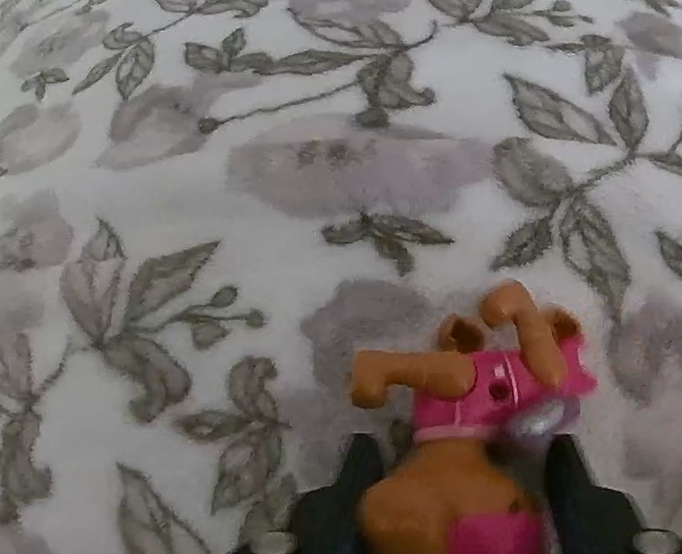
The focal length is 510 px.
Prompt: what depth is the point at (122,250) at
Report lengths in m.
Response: 0.162

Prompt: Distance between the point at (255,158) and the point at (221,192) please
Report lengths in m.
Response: 0.016

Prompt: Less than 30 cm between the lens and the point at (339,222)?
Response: yes

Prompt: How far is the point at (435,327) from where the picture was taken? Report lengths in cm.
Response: 13.6

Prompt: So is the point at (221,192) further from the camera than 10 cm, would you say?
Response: yes

